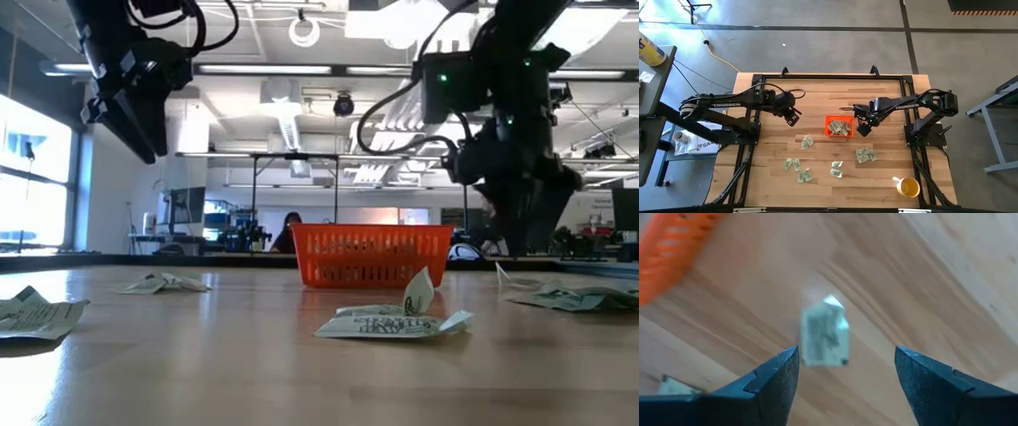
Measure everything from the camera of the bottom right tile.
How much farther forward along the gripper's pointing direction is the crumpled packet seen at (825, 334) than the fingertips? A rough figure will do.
3 centimetres
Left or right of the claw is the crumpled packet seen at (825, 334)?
Left
